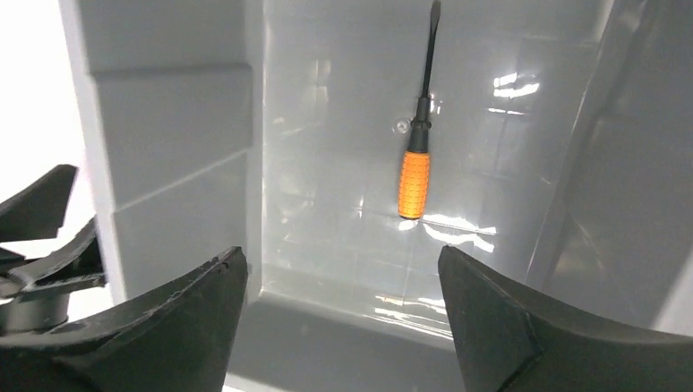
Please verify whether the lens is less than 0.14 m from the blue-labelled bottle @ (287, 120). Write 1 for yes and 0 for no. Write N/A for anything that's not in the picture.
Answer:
N/A
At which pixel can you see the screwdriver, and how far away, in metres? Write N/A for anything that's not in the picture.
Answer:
(423, 114), 0.300 m
